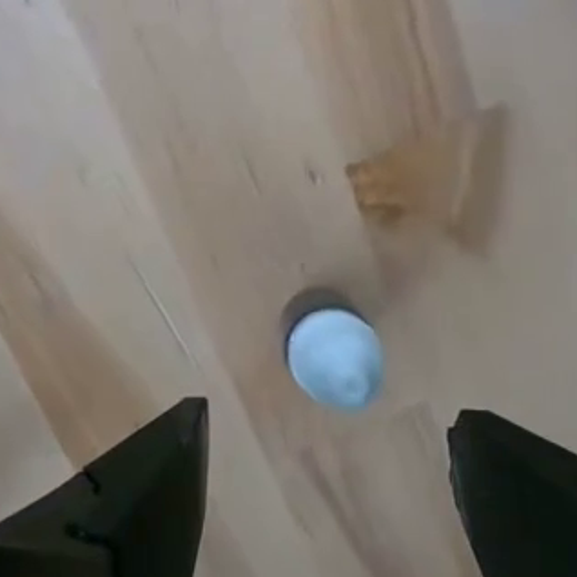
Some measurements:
width of the white cap in scene	19 mm
